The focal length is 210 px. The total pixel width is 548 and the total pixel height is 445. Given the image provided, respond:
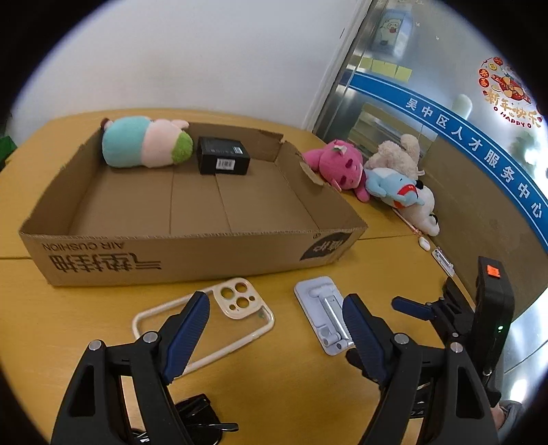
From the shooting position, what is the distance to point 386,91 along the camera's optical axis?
0.663 metres

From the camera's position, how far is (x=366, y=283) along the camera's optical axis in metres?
0.331

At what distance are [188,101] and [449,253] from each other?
1177mm

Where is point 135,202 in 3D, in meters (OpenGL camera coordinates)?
(-0.217, 0.054, -0.271)

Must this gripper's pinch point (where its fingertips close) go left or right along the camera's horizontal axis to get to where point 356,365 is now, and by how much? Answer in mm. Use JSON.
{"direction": "right", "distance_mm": 71}

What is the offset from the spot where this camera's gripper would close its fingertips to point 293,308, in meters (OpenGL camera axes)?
(0.023, -0.055, -0.122)

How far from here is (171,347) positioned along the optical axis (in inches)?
2.43

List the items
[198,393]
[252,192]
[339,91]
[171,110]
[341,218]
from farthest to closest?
[339,91], [171,110], [252,192], [341,218], [198,393]

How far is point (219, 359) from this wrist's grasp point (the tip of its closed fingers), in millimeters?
114

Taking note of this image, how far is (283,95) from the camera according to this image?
2.758 feet

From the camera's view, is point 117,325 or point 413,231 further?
point 413,231

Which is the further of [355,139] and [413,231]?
[355,139]

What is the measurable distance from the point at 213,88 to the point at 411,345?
0.984 metres

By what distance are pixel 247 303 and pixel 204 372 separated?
0.095m

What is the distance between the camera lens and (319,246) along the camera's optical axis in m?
0.262

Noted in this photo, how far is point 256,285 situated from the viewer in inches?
10.21

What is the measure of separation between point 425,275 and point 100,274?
2.032 feet

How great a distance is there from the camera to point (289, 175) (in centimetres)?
46.6

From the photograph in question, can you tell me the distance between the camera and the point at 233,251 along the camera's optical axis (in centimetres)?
20.7

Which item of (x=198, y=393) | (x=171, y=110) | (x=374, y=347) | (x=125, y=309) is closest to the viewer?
(x=374, y=347)

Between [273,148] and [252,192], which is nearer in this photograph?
[252,192]

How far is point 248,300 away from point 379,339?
6.90 inches

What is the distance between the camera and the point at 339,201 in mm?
343

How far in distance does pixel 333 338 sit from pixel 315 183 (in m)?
0.261

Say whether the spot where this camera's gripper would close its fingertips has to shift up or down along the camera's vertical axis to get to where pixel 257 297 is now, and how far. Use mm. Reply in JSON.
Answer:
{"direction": "down", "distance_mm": 35}

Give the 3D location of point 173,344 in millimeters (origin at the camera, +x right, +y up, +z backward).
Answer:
(-37, -39, -63)

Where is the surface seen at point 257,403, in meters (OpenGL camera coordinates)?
(-0.017, -0.162, -0.156)
